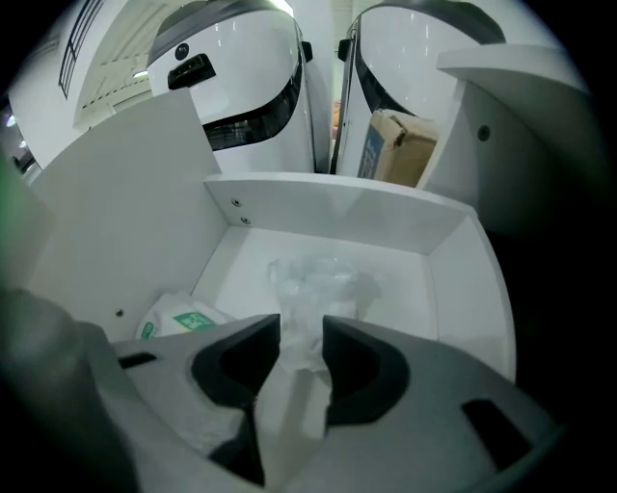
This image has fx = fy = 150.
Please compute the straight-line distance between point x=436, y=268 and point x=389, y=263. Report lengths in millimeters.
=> 56 millimeters
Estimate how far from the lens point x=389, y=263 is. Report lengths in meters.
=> 0.146 meters
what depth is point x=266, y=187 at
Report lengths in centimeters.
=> 13.3 centimeters
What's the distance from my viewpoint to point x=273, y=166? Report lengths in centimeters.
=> 45.0 centimeters
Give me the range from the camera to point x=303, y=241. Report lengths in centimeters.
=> 17.3 centimeters
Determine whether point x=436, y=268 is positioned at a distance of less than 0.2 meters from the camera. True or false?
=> true
